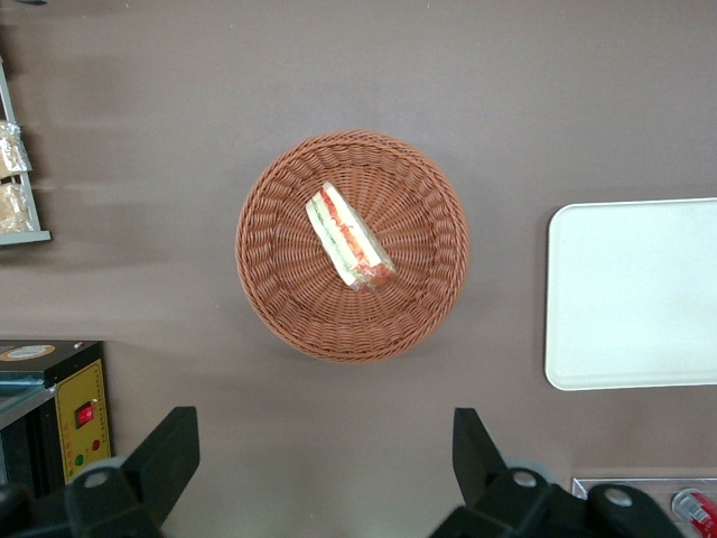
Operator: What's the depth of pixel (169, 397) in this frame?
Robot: From the lens, pixel (169, 397) is about 25.2 in away.
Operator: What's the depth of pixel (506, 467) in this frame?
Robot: From the lens, pixel (506, 467) is about 4.5 in away.
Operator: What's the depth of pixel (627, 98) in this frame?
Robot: From the lens, pixel (627, 98) is about 22.3 in away.
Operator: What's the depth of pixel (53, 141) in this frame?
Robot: From the lens, pixel (53, 141) is about 23.0 in away.
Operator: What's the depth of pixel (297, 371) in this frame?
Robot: From the lens, pixel (297, 371) is about 24.9 in away.
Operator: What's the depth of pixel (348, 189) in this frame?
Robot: From the lens, pixel (348, 189) is about 22.6 in away.
